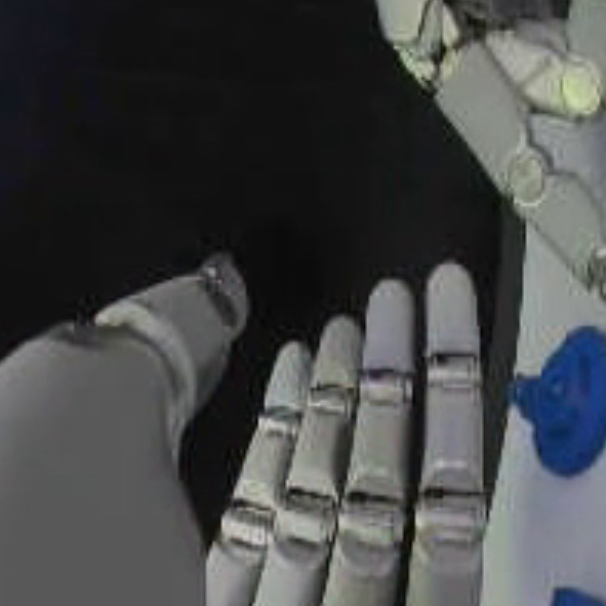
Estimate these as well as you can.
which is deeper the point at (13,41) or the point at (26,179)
point at (13,41)
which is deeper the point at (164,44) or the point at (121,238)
point at (164,44)
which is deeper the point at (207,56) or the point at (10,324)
point at (207,56)
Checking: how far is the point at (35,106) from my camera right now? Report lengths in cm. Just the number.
76.8
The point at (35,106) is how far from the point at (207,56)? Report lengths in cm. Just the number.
38.1
